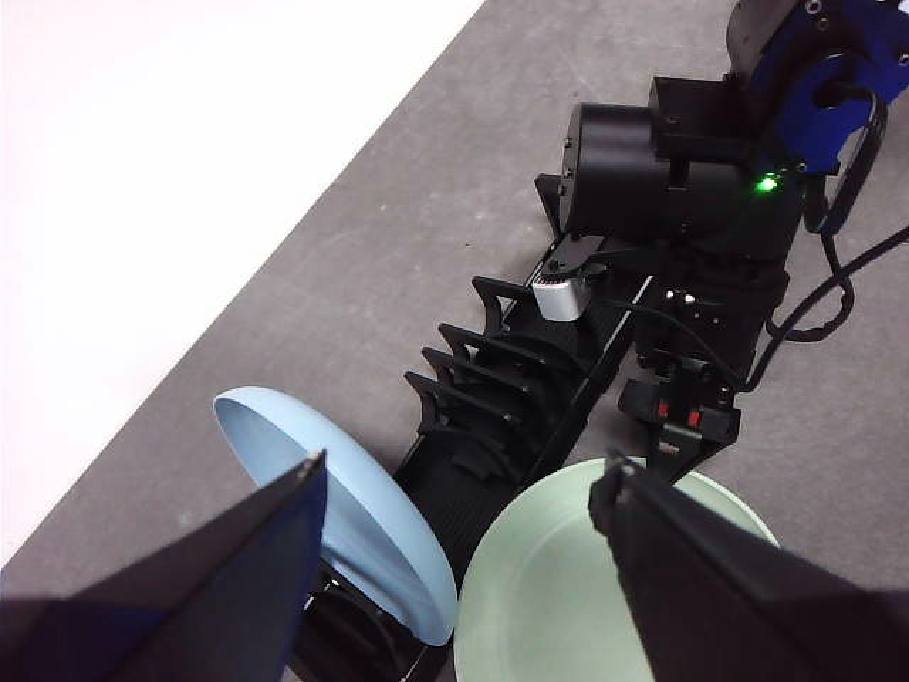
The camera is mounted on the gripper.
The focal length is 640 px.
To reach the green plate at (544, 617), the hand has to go right.
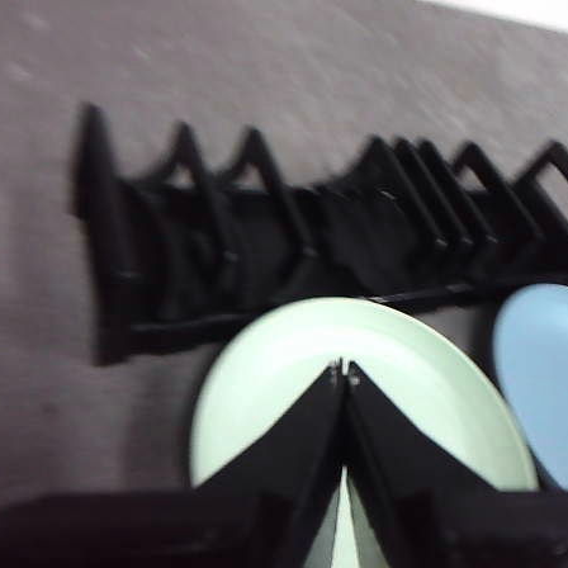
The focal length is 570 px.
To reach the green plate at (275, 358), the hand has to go left.
